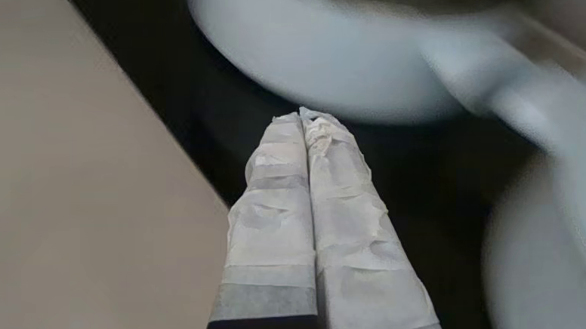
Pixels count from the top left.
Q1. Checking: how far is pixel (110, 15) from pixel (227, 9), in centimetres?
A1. 15.8

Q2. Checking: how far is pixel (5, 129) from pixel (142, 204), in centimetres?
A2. 13.2

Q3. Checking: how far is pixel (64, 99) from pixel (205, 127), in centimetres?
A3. 11.9

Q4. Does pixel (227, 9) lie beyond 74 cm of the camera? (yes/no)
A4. No

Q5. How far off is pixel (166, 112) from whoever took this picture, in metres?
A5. 0.392

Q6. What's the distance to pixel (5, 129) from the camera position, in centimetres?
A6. 35.6

